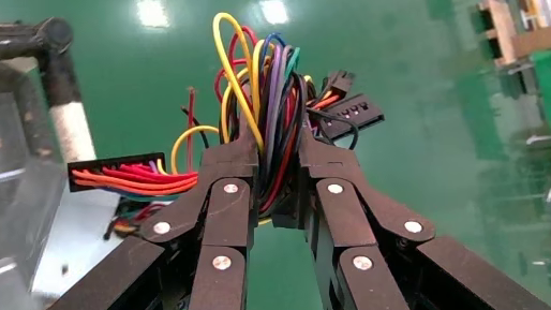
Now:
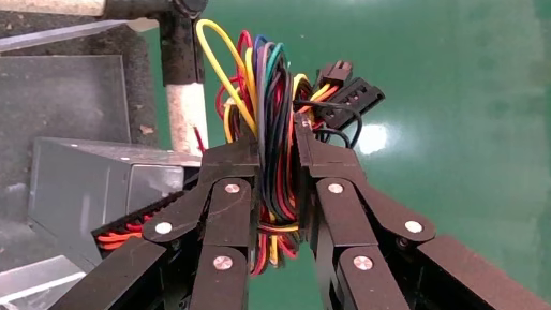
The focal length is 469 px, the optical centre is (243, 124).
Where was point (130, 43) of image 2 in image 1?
[18, 82]
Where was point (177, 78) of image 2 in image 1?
[56, 101]
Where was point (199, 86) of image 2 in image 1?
[78, 105]
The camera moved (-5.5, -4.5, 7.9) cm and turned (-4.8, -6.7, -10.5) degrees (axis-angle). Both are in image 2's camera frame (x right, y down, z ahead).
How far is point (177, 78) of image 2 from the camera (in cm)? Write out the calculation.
Match in image 1: (56, 101)
Lens distortion: small
With the camera's turn undone = (56, 101) rotated by (4.8, 6.7, 10.5) degrees = (126, 35)
Parallax in x = 126 - 177 = -51 px
Pixels from centre = 126 - 243 = -117 px
Depth = (focal length · move right - pixels from centre · move ahead) / parallax = (469 · (-5.5) - (-117) · 7.9) / (-51) = (-2579.5 - (-924.3)) / (-51) = -1655.2 / (-51) = 32.5 cm
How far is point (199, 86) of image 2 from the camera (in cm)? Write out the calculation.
Match in image 1: (78, 105)
Lens distortion: small
With the camera's turn undone = (78, 105) rotated by (4.8, 6.7, 10.5) degrees = (146, 43)
Parallax in x = 146 - 199 = -53 px
Pixels from centre = 146 - 243 = -97 px
Depth = (focal length · move right - pixels from centre · move ahead) / parallax = (469 · (-5.5) - (-97) · 7.9) / (-53) = (-2579.5 - (-766.3)) / (-53) = -1813.2 / (-53) = 34.2 cm
